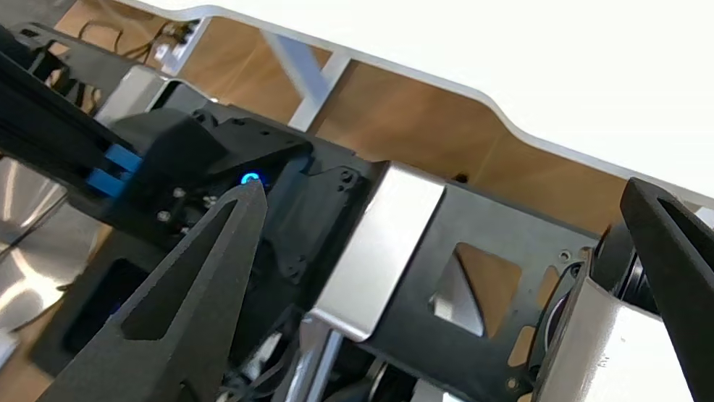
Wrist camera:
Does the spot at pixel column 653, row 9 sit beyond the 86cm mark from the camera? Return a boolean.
false
